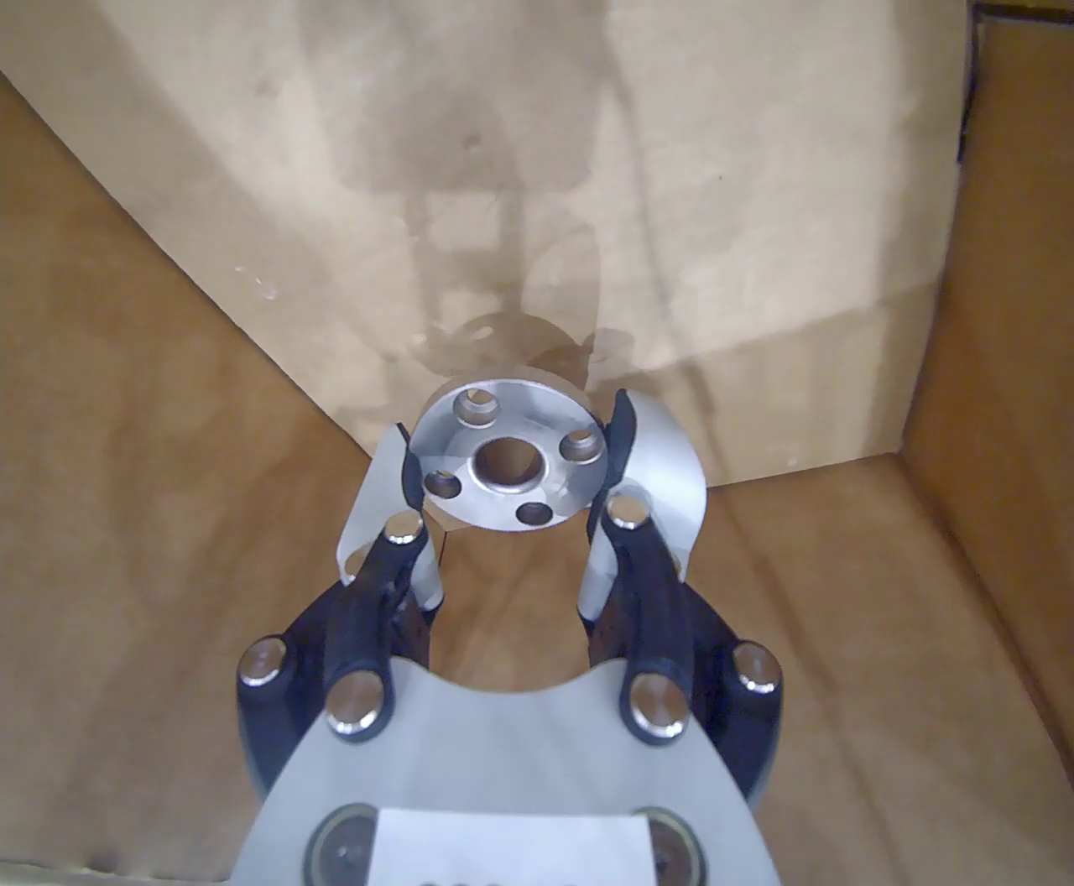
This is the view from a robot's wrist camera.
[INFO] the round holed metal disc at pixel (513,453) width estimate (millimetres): 51
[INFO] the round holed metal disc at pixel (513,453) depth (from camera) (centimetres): 12.0
